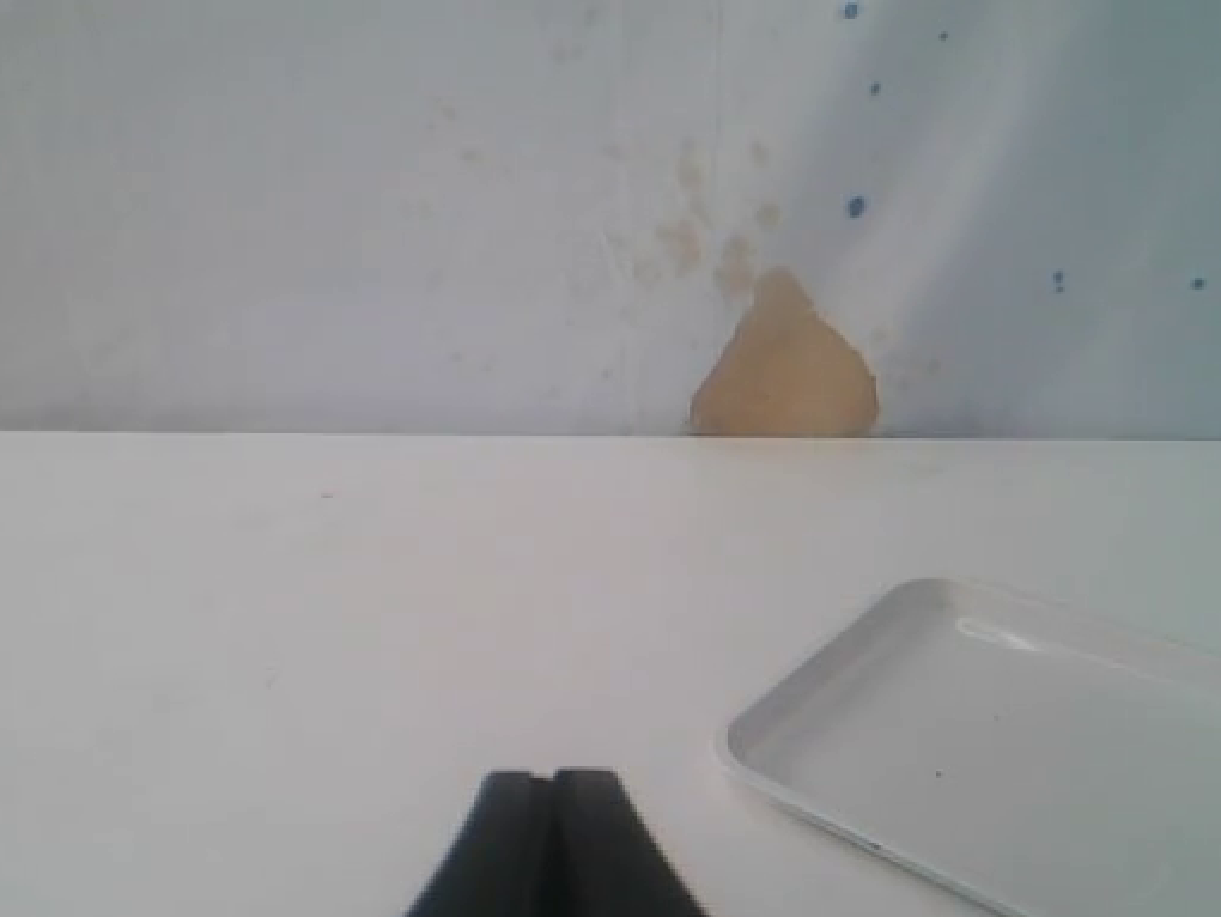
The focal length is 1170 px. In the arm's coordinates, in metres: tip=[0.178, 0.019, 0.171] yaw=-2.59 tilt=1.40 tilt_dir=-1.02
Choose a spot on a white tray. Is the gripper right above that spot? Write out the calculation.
White tray: at (1090, 776)
Where the gripper would land: below the picture
Error right in the picture ≈ 0.190 m
Error up in the picture ≈ 0.231 m
Picture right, in the arm's axes = (cos(yaw), sin(yaw)) = (cos(-2.59), sin(-2.59)) = (-0.852, -0.524)
Picture up, in the arm's axes = (-sin(yaw), cos(yaw)) = (0.524, -0.852)
Move = error right × picture right + error up × picture up = 0.190 × (-0.852, -0.524) + 0.231 × (0.524, -0.852) = (-0.041, -0.296) m
Target = tip + move = (0.178, 0.019) + (-0.041, -0.296) = (0.137, -0.277) m
Distance to move = √((-0.041)² + (-0.296)²) = 0.299 m
Lined up (within 0.02 m)? 0.299 ≥ 0.02, so no
